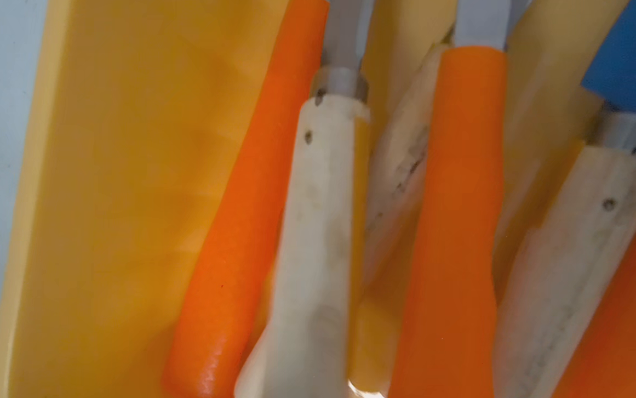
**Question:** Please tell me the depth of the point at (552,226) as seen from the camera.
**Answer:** It's about 11.0 cm away.

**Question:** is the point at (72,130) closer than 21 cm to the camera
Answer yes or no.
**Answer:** yes

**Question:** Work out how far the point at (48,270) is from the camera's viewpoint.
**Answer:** 9.1 cm from the camera.

